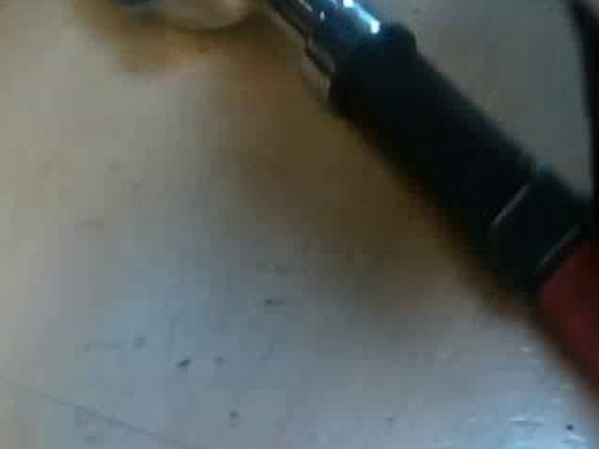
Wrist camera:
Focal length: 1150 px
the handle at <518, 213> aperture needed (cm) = 2.1
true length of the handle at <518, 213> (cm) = 7.1
